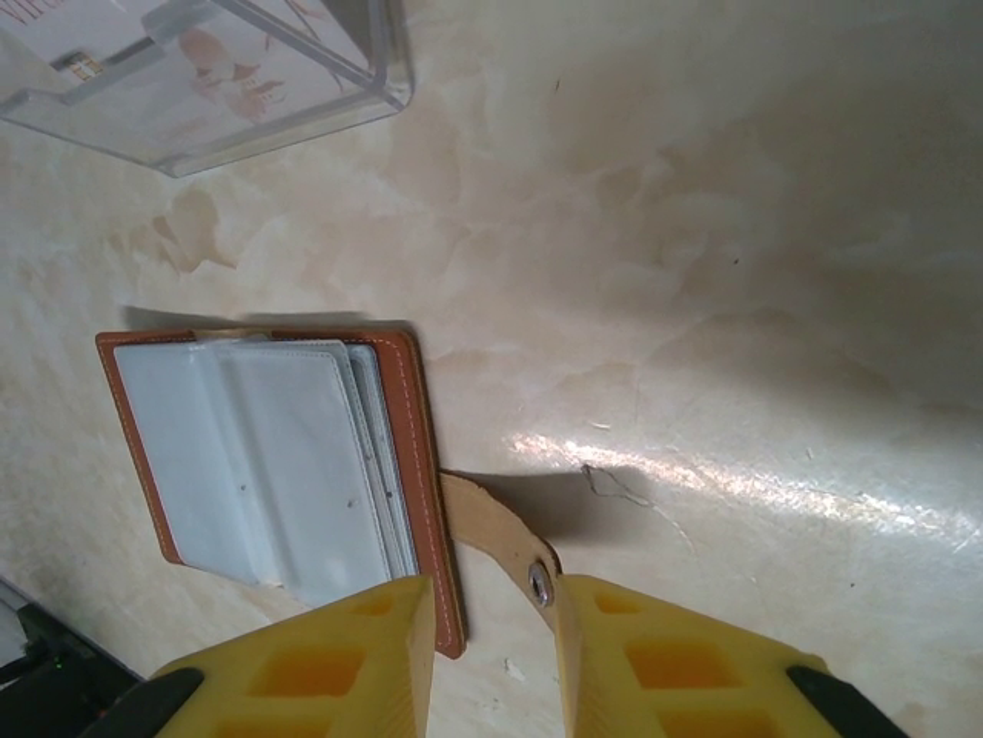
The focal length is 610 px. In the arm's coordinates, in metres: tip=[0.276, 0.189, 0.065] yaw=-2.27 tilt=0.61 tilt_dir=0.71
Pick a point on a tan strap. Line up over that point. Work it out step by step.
Tan strap: at (483, 523)
Going straight down, the gripper lands at: (634, 460)
Error right in the image ≈ -0.041 m
Error up in the image ≈ -0.031 m
Image right, in the arm's axes = (cos(yaw), sin(yaw)) = (cos(-2.27), sin(-2.27)) = (-0.644, -0.765)
Image up, in the arm's axes = (-sin(yaw), cos(yaw)) = (0.765, -0.644)
Move = error right · image right + error up · image up = -0.041 · (-0.644, -0.765) + (-0.031) · (0.765, -0.644) = (0.003, 0.051) m
New position = tip + move = (0.276, 0.189) + (0.003, 0.051) = (0.279, 0.240) m
Length of the move = √(0.003² + 0.051²) = 0.051 m
Lined up before the move (within 0.02 m)? 0.051 ≥ 0.02, so no
